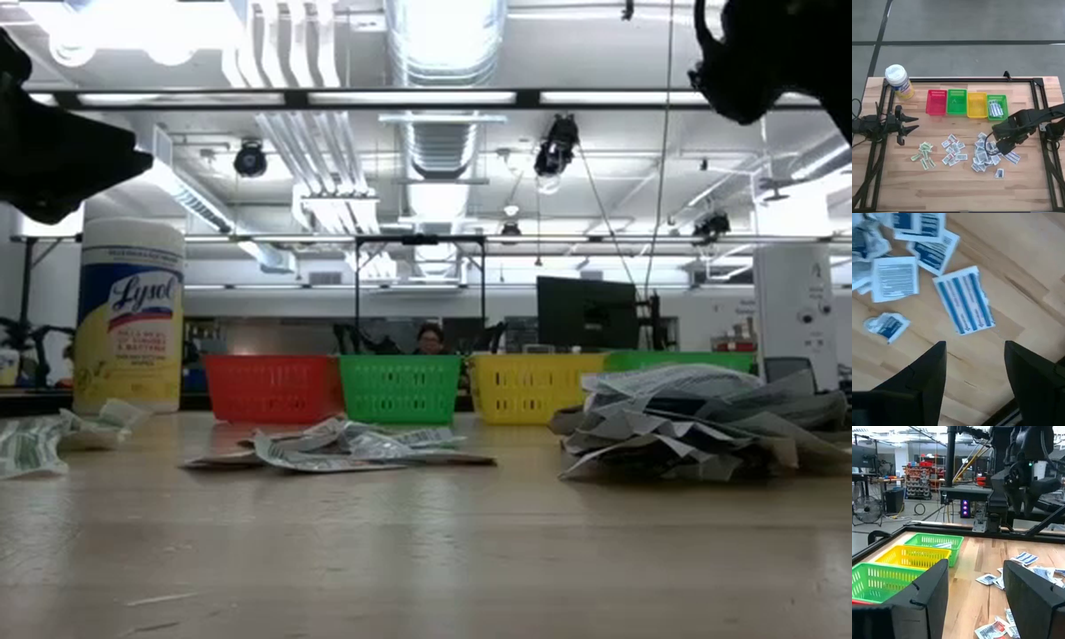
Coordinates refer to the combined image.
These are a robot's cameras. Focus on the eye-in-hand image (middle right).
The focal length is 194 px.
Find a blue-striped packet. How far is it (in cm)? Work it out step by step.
Position in the image: (964, 300)
Edge pixels: (945, 308), (984, 295)
Size in the image = √((984 - 945)² + (308 - 295)²) = 41 px
Actual size ≈ 5.2 cm
Distance from the camera = focal length · actual size / size in the image = 194 · 5.2 / 41 = 24.6 cm
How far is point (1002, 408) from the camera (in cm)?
34.5
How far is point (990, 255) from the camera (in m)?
0.218
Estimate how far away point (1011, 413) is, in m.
0.351
